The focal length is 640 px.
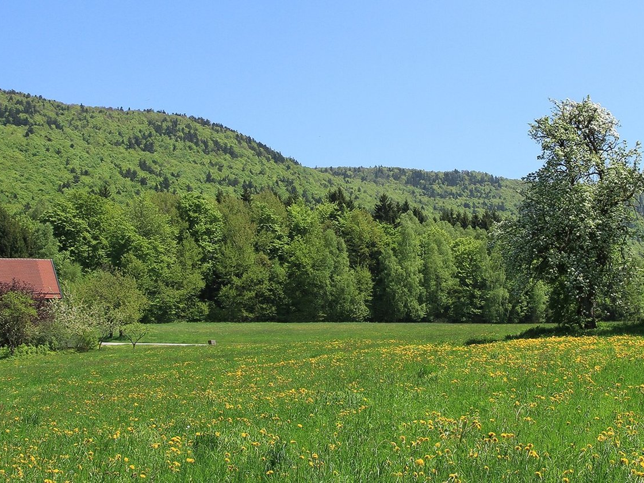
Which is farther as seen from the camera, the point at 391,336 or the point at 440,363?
the point at 391,336

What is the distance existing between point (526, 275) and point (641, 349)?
631 inches

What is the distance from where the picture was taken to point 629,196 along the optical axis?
1201 inches

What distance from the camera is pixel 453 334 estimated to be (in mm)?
56974

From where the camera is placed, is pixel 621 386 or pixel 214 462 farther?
pixel 621 386

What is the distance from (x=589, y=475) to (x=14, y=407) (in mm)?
18210

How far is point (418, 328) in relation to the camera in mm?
77722

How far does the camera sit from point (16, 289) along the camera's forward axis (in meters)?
55.1

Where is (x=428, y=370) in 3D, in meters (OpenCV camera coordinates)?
(2.66, 3.19, 15.63)

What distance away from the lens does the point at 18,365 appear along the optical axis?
41345mm

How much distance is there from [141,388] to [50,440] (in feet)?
34.2

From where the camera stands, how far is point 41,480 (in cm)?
773

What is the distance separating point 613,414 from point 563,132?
2540cm

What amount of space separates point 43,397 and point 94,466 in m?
15.8

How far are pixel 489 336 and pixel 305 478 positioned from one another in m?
29.1

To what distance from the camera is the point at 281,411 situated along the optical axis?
11.3 m

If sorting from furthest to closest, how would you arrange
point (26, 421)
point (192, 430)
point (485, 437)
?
point (26, 421), point (192, 430), point (485, 437)

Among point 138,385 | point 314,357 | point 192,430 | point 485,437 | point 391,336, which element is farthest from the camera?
point 391,336

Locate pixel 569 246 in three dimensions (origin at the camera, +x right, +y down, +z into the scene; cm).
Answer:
(1205, 24, 2998)

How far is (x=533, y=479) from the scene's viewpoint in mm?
5782

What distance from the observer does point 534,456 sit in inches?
253

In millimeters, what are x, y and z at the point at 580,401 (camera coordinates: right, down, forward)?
(4060, 2506, 9657)

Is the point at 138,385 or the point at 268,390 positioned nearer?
the point at 268,390
